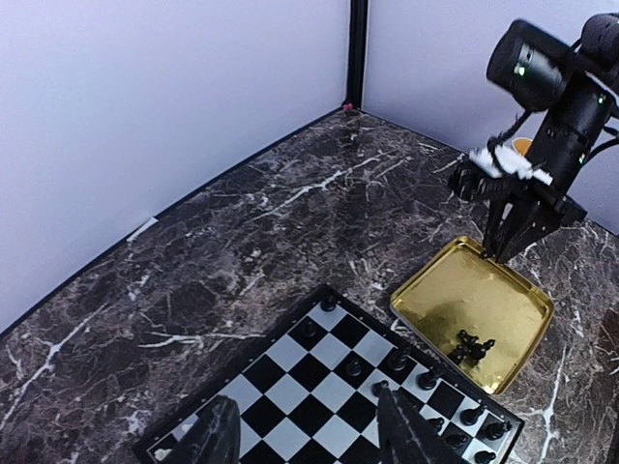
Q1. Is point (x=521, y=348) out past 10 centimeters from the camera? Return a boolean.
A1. True

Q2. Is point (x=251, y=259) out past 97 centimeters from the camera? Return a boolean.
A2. False

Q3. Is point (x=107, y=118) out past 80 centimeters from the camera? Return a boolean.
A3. False

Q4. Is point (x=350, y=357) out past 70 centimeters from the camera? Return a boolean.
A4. False

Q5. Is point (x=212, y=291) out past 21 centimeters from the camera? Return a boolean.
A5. True

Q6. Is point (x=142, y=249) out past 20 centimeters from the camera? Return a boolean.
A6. True

